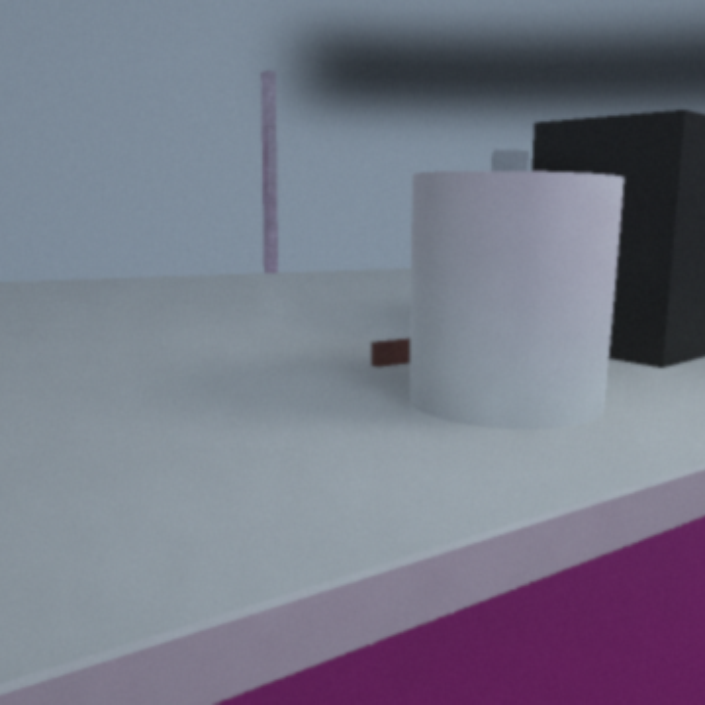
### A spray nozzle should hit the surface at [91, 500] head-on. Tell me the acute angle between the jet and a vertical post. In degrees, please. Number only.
0

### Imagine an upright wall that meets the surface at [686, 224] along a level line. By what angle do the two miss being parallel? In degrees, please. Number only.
0

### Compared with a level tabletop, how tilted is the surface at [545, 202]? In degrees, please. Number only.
90

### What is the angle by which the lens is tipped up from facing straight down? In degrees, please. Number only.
79

